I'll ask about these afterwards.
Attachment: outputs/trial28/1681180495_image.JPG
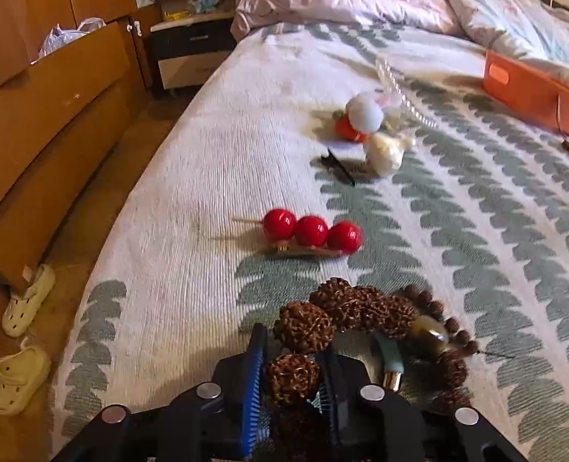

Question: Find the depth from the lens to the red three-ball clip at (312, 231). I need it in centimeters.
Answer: approx. 16.3 cm

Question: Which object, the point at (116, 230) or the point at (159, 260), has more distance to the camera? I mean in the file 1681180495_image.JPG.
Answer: the point at (116, 230)

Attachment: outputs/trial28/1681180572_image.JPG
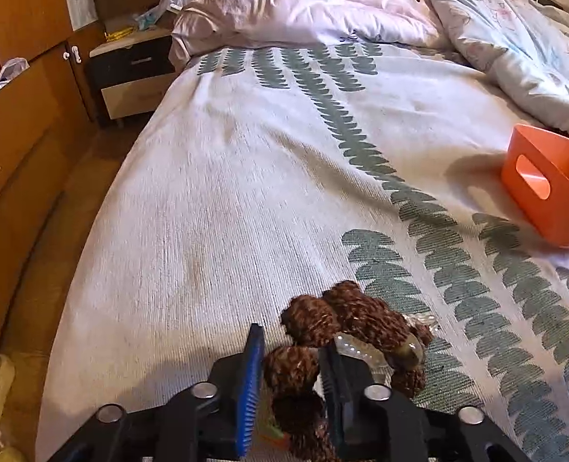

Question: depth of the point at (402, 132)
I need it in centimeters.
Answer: approx. 36.3 cm

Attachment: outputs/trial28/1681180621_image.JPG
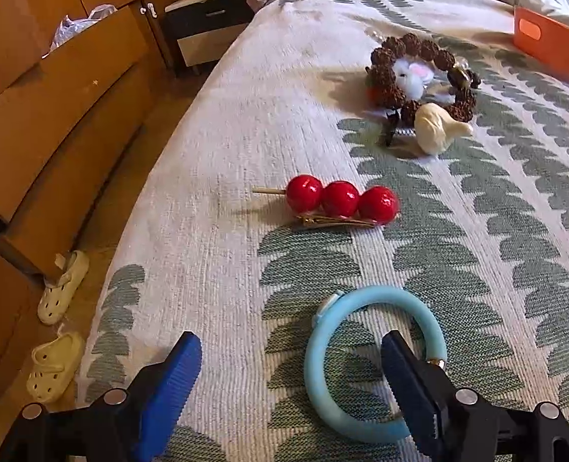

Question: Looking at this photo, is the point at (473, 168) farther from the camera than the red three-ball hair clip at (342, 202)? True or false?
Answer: true

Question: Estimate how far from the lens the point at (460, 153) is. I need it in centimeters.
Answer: approx. 18.6 cm

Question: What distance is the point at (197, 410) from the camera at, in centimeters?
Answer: approx. 10.5 cm

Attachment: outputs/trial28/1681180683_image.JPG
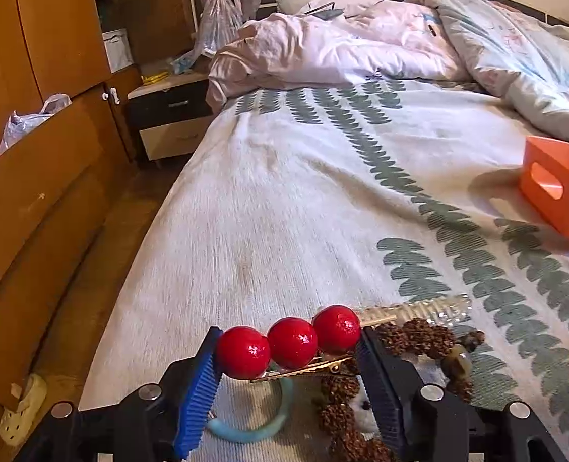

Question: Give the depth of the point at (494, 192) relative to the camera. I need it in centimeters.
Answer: approx. 30.1 cm

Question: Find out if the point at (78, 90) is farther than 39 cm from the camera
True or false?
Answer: true

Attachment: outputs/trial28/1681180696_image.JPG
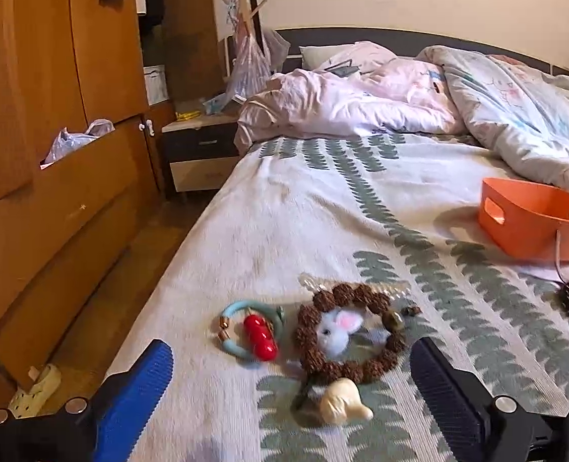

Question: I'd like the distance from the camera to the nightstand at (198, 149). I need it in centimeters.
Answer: approx. 147.7 cm

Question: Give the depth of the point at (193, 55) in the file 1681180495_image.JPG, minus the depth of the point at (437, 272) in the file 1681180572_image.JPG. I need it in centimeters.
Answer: 107.8 cm

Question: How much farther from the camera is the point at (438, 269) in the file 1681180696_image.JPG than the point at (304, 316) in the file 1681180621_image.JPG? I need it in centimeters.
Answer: 21.3 cm

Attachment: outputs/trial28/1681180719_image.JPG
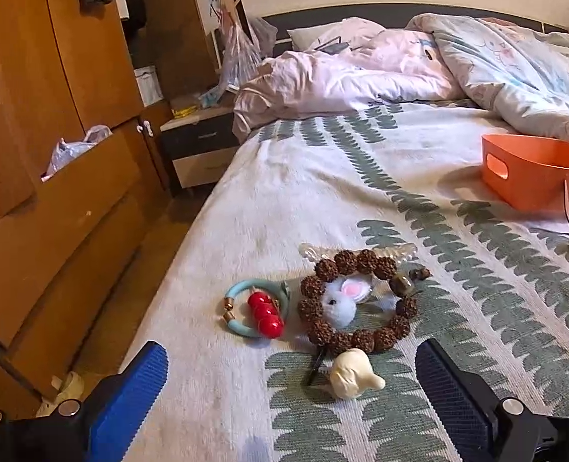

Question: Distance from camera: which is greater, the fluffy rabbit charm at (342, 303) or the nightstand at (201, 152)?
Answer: the nightstand

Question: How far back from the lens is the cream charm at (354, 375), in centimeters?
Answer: approx. 17.8 cm

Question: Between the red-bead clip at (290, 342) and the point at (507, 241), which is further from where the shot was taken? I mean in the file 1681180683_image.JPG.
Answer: the point at (507, 241)

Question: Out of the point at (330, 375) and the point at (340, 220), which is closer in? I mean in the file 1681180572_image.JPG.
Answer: the point at (330, 375)

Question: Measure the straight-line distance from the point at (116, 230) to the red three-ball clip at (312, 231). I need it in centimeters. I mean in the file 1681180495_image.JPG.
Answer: approx. 17.3 cm

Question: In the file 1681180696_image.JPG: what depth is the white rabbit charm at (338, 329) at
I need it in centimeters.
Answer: approx. 24.0 cm

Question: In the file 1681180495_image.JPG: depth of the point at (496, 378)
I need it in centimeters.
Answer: approx. 11.9 cm

